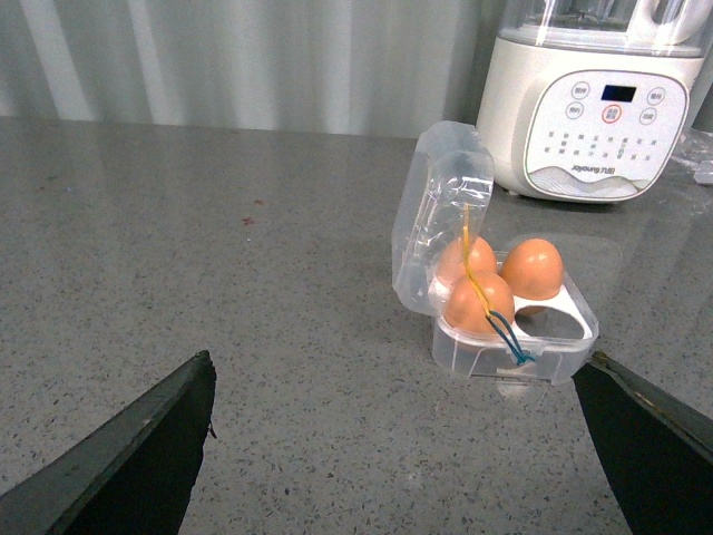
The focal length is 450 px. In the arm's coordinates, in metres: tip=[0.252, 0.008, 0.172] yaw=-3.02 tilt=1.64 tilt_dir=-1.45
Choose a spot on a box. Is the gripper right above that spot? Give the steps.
Box: at (490, 357)
Spot straight below the gripper: below the image
Offset right in the image ~ 0.073 m
Offset up in the image ~ 0.131 m
Image right, in the arm's axes = (cos(yaw), sin(yaw)) = (cos(-3.02), sin(-3.02)) = (-0.993, -0.121)
Image up, in the arm's axes = (-sin(yaw), cos(yaw)) = (0.121, -0.993)
Move = offset right * image right + offset up * image up = 0.073 * (-0.993, -0.121) + 0.131 * (0.121, -0.993) = (-0.057, -0.139) m
Target = tip + move = (0.252, 0.008) + (-0.057, -0.139) = (0.195, -0.131) m
Distance to move = sqrt((-0.057)**2 + (-0.139)**2) = 0.150 m
Lined up (within 0.02 m)? 0.150 >= 0.02, so no
